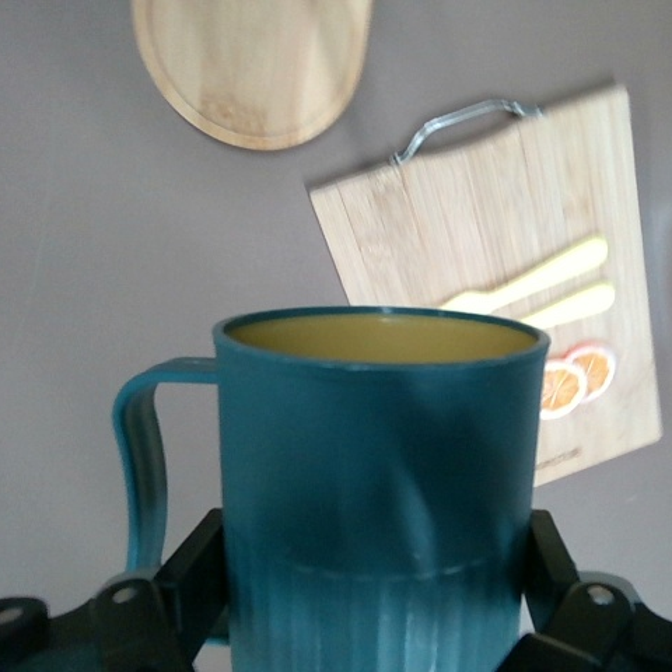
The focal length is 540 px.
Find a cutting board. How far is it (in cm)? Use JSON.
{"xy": [261, 73], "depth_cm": 34.3}
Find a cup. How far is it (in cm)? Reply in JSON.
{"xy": [378, 427], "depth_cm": 9.9}
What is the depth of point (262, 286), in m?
0.41
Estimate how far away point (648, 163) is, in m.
0.43
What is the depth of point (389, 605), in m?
0.11
